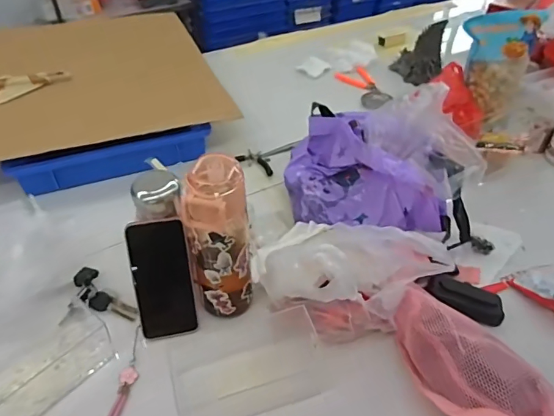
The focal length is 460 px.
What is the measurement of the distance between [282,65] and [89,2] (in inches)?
65.84

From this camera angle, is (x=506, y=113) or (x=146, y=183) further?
(x=506, y=113)

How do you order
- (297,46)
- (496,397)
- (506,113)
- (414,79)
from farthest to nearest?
(297,46), (414,79), (506,113), (496,397)

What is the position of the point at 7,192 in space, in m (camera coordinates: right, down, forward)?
(-0.461, -0.027, 0.788)

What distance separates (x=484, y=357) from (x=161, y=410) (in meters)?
0.39

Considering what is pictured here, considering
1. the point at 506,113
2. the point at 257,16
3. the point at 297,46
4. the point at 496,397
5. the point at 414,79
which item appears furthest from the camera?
the point at 257,16

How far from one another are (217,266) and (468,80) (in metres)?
0.70

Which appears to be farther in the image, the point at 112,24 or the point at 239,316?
the point at 112,24

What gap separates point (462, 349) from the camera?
1.780ft

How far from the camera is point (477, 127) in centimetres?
91.5

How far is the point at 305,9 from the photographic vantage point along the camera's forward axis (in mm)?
2730

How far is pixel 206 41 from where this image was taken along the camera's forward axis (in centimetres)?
270.7

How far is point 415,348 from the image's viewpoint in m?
0.57

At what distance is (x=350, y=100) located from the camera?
3.479 ft

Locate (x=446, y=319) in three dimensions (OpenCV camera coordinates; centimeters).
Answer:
(20.8, 13.7, 55.8)

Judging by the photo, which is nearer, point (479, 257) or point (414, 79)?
point (479, 257)

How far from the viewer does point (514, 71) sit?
933 mm

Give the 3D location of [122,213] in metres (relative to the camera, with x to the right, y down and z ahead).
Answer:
(-0.231, 0.008, 0.686)

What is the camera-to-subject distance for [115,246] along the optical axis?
683 millimetres

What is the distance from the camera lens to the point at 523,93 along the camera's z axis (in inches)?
39.50

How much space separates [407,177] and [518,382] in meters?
0.30

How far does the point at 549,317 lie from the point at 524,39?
1.835 feet

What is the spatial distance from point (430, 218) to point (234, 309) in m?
0.32
